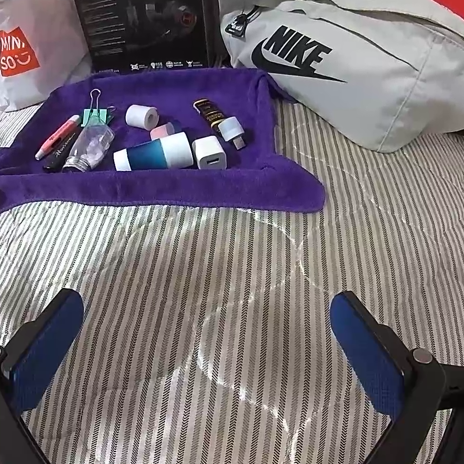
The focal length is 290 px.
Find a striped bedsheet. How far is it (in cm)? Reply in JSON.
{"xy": [204, 378], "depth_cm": 17.9}
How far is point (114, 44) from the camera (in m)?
0.416
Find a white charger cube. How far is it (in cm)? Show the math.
Position in the image: (210, 154)
Edge pixels: (194, 158), (223, 150)
Apparent size = sqrt((223 - 194)^2 + (158 - 150)^2) = 30 px
Physical size ≈ 2.9 cm
Depth = focal length * physical size / apparent size = 290 * 2.9 / 30 = 28.0 cm
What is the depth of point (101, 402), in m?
0.169
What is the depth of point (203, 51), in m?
0.418
